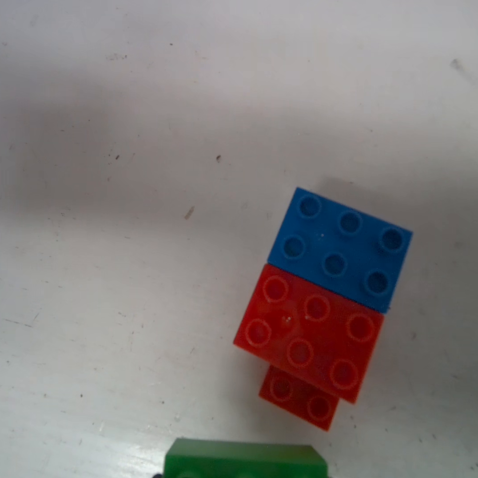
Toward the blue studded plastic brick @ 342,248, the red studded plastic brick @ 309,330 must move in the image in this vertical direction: up.
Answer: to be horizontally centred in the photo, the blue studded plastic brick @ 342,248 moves left.
